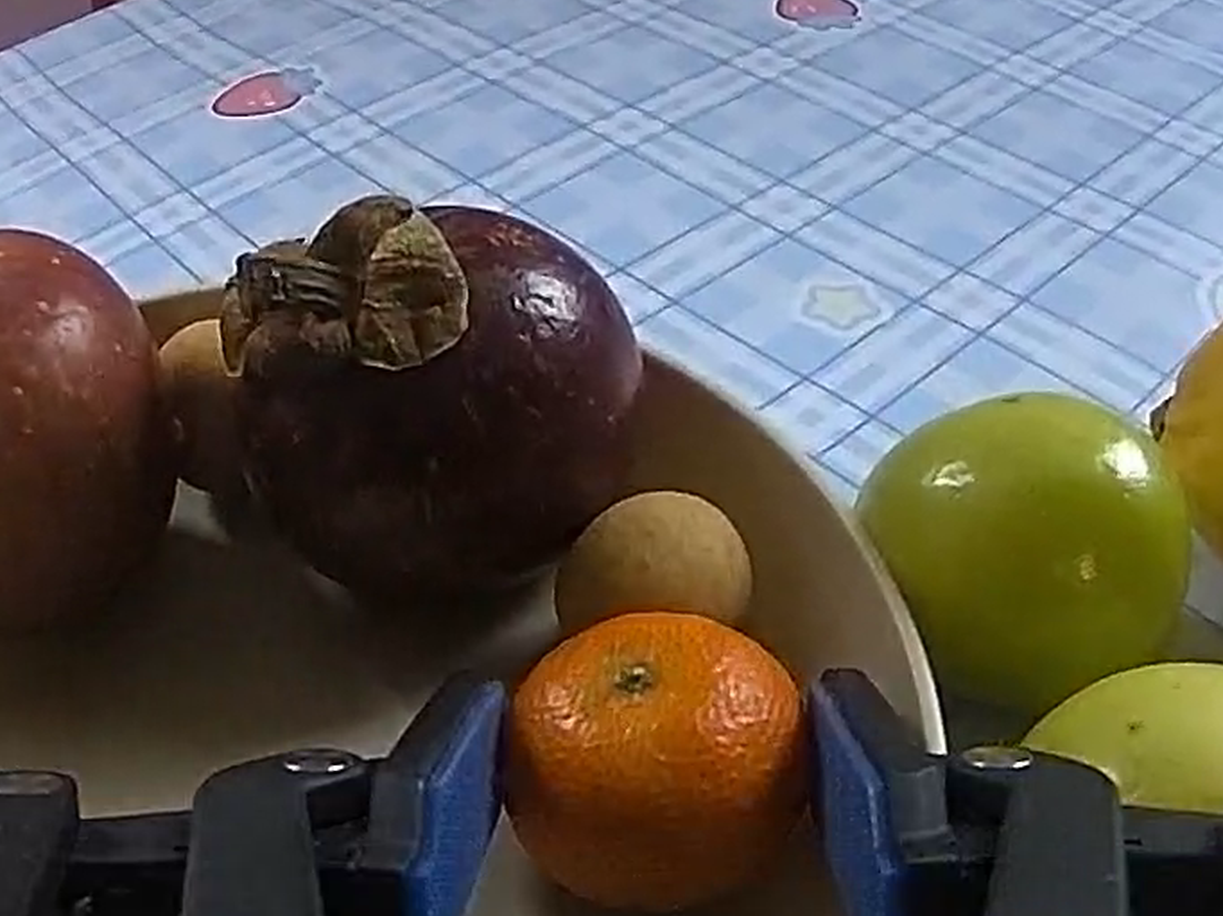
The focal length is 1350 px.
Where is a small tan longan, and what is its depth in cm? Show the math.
Position in the image: (651, 560)
Endpoints: (559, 566), (749, 554)
Apparent size = √((749 - 559)² + (566 - 554)²) = 190 px
Real size ≈ 2.6 cm
Distance = focal length × real size / apparent size = 1350 × 2.6 / 190 = 18.5 cm
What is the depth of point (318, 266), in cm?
18.2
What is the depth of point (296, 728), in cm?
18.7
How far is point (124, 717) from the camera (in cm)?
18.8
